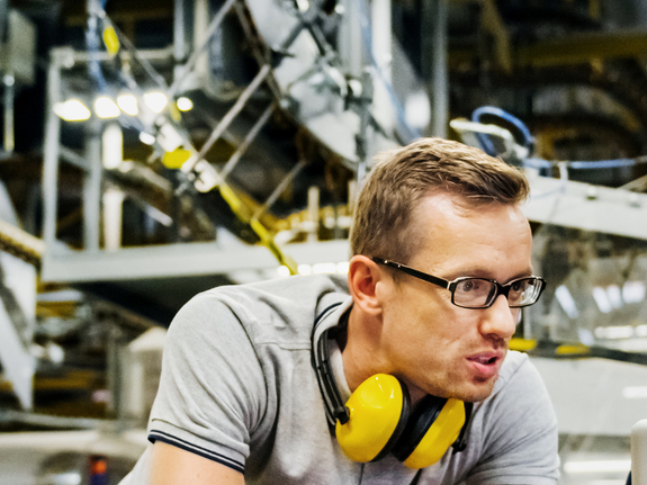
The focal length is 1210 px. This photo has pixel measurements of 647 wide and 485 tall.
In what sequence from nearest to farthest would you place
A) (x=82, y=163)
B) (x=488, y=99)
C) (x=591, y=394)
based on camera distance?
(x=591, y=394)
(x=82, y=163)
(x=488, y=99)

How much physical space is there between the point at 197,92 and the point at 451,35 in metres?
2.71

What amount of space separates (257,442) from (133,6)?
4.08 meters

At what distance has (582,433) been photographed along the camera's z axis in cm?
334

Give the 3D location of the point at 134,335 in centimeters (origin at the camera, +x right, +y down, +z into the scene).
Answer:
(-111, 56, 719)

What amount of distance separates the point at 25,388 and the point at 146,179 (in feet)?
7.59

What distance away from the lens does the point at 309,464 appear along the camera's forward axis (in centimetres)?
151

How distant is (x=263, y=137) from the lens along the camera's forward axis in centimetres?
436

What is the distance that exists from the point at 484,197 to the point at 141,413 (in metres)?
4.33

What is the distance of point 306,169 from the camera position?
490 cm

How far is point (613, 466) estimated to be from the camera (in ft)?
11.1

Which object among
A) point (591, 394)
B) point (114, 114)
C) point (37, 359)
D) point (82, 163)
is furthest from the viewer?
point (37, 359)

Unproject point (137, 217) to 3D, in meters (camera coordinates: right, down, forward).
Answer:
(-1.18, -0.15, 7.89)

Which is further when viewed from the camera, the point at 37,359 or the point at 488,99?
the point at 37,359

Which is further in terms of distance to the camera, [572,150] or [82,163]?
[572,150]

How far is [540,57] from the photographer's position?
5876mm

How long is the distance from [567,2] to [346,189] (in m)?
2.04

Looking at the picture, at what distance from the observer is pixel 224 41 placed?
4.08 m

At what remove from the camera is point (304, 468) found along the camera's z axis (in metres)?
1.51

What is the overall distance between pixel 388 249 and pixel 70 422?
6.01m

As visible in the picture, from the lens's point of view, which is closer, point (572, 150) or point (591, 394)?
point (591, 394)

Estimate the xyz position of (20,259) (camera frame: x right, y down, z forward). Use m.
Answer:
(-1.45, 0.09, 5.92)

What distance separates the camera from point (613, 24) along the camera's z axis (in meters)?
6.25
